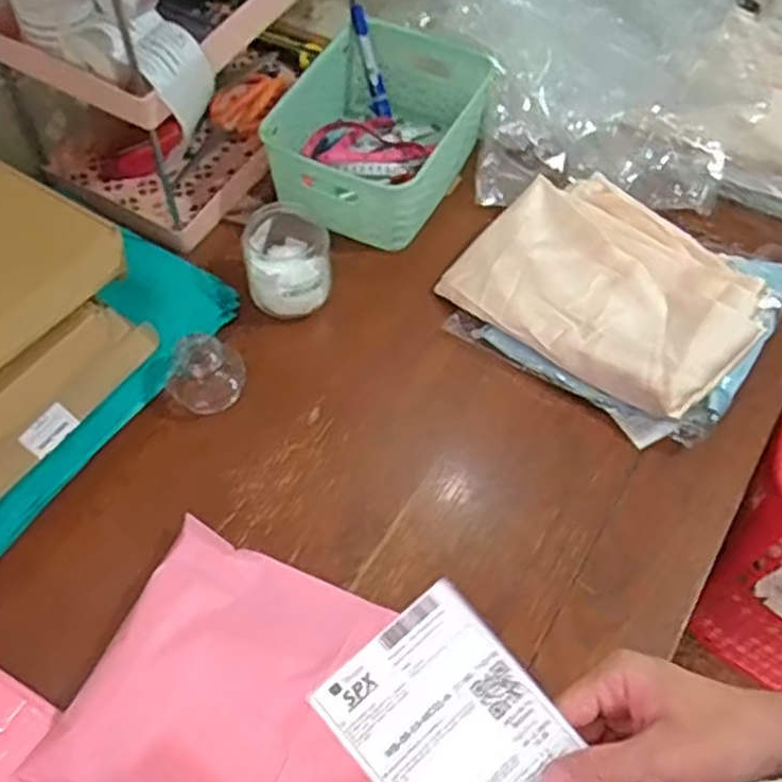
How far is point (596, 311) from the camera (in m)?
0.79
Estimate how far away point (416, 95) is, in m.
0.86
